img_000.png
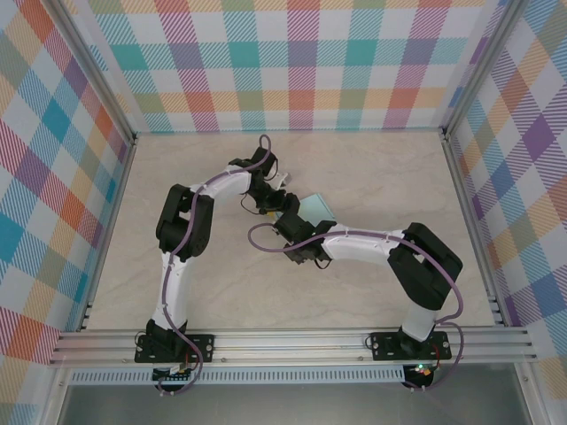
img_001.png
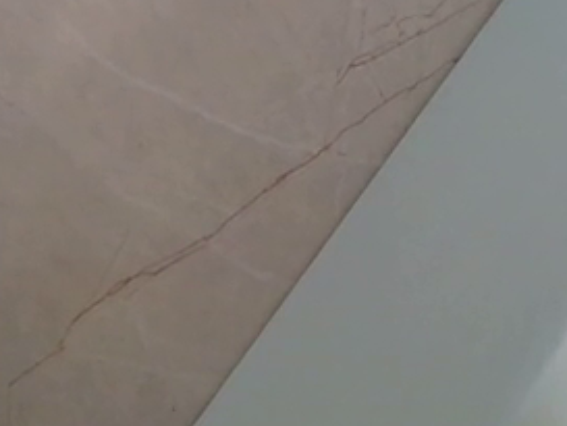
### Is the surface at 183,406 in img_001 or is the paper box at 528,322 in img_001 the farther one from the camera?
the surface at 183,406 in img_001

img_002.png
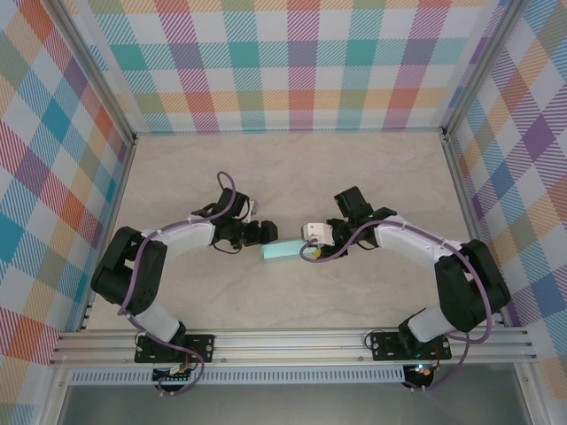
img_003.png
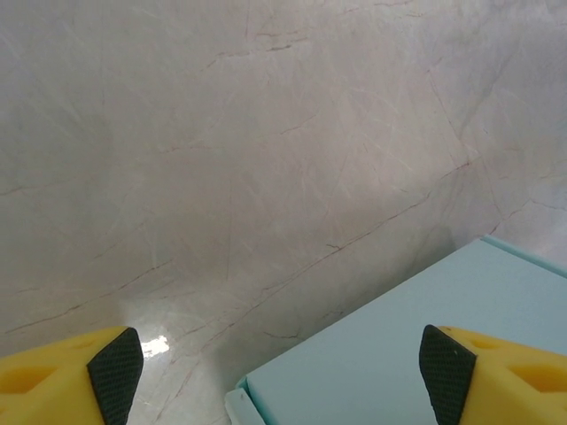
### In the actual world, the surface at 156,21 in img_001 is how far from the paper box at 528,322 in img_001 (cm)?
5.0 centimeters

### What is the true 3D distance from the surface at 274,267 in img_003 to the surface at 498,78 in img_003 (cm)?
16.8 centimeters

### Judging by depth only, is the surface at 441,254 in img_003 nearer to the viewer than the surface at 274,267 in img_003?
no

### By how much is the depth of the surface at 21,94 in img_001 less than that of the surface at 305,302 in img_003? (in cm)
5.6 centimeters

